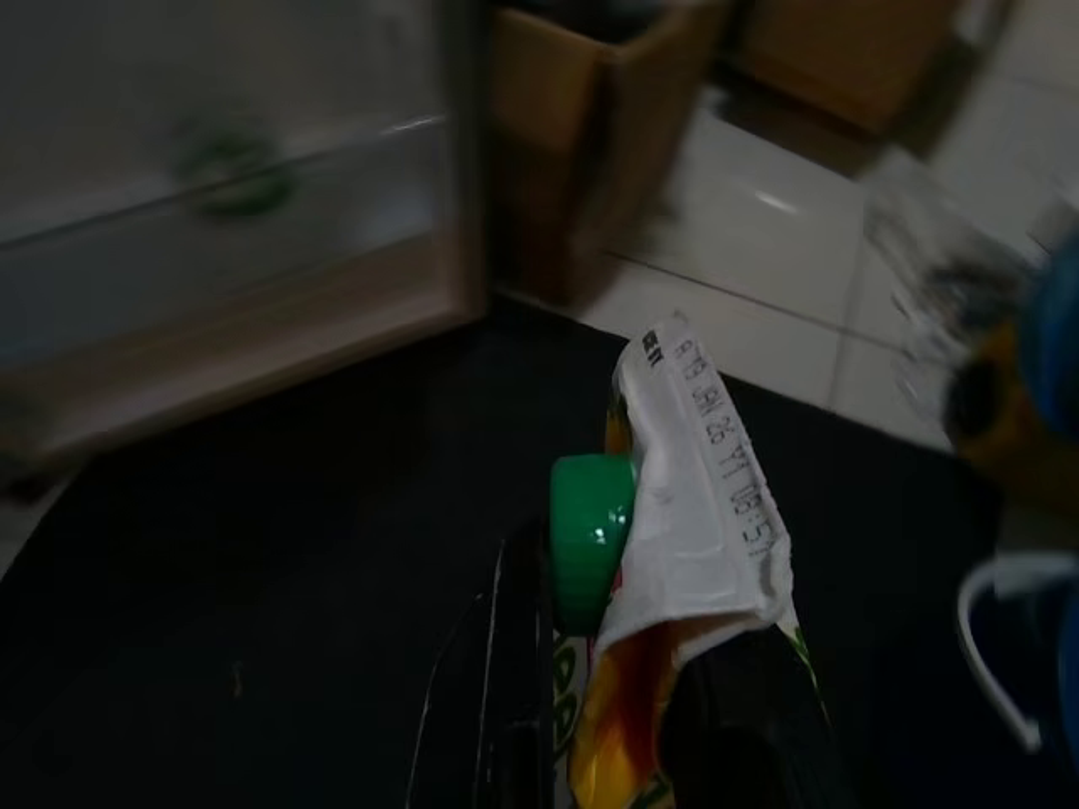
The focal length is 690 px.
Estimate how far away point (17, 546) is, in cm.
65.7
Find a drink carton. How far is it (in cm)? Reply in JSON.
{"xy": [692, 540], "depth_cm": 7.4}
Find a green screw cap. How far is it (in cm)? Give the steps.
Position in the image: (590, 531)
Edge pixels: (591, 454), (591, 636)
Span in pixels = 636 - 454 = 182 px
True span: about 2.5 cm
Distance = focal length * true span / span in pixels = 690 * 2.5 / 182 = 9.5 cm
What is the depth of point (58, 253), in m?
0.411
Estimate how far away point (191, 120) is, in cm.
37.6
